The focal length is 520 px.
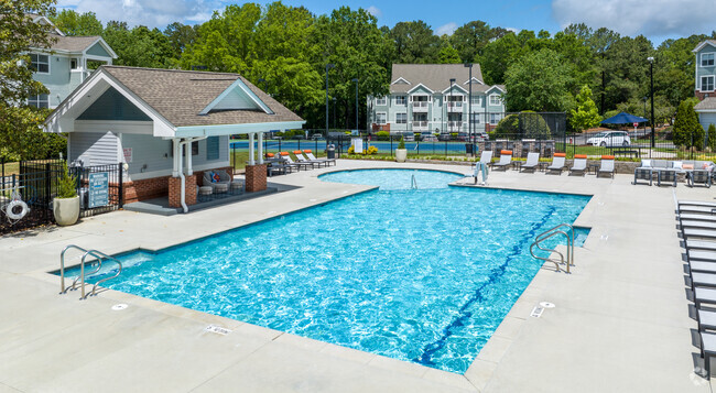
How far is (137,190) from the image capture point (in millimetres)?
18578

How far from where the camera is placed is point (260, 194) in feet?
70.1

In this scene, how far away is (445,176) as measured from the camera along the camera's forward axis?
29.5 metres

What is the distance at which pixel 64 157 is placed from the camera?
25469 millimetres

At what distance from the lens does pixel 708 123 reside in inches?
1677

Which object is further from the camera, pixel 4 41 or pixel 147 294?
pixel 4 41

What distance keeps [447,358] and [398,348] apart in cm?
81

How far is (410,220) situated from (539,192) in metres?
8.19

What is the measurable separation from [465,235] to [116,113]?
40.5 ft

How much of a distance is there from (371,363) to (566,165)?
26.3 meters

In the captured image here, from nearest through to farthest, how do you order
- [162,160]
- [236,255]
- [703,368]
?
1. [703,368]
2. [236,255]
3. [162,160]

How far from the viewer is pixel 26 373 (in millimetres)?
6520

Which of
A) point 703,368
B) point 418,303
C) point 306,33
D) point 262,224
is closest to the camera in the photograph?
point 703,368

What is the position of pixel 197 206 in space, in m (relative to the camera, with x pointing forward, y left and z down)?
(18.23, 5.58, 0.35)

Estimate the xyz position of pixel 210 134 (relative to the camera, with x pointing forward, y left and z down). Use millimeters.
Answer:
(17938, 5037, -2113)

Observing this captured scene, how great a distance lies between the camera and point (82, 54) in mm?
37094

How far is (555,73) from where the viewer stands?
64.9 meters

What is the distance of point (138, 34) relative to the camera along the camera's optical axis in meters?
72.8

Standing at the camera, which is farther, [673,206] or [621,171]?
[621,171]

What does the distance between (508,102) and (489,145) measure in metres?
35.4

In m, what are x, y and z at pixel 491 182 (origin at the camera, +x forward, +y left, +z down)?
(25.58, -6.54, -0.70)

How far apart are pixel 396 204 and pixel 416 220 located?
3.19 m

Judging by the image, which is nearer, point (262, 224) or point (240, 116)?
point (262, 224)
